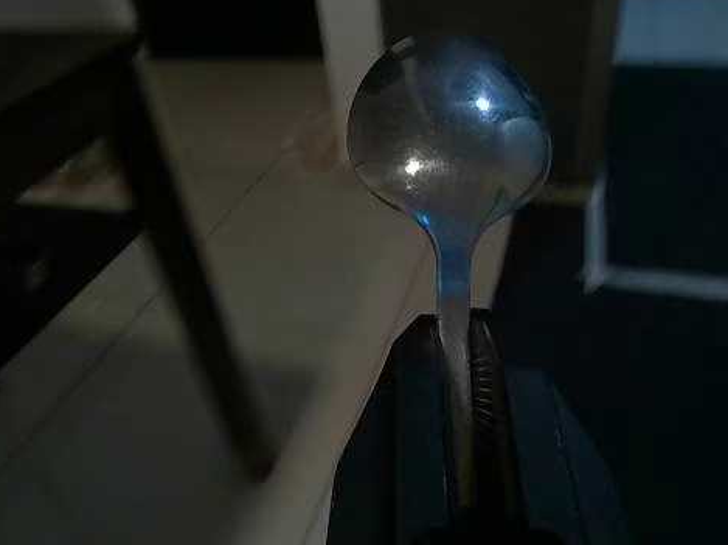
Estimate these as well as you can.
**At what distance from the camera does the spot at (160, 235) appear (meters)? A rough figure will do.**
0.69 meters.

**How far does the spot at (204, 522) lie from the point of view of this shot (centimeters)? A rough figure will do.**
91 centimeters.

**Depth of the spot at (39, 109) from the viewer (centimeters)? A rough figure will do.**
49 centimeters.

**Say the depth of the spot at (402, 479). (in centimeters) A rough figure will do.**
7 centimeters.

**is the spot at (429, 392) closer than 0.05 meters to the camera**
No.

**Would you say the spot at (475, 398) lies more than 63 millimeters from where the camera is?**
Yes.

